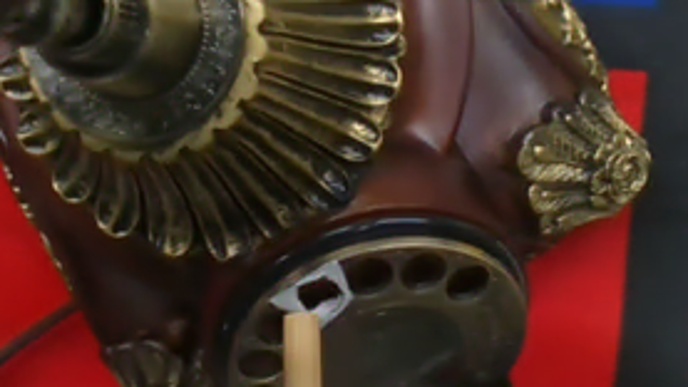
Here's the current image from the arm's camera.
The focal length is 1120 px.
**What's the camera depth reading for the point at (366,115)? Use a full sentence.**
In camera coordinates, the point at (366,115) has a depth of 27.6 cm.

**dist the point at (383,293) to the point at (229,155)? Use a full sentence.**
The point at (383,293) and the point at (229,155) sit about 5.6 cm from each other.

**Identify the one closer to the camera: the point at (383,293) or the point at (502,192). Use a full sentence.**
Looking at the point at (383,293) and the point at (502,192), the camera sits closer to the point at (383,293).

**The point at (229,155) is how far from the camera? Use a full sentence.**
In camera coordinates, the point at (229,155) has a depth of 25.4 cm.

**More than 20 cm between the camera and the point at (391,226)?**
Yes

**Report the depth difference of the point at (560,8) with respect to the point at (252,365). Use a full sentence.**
The front-to-back separation from the point at (252,365) back to the point at (560,8) is 4.5 cm.

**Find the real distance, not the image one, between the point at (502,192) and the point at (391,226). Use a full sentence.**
From the point at (502,192) to the point at (391,226) it is 5.8 cm.

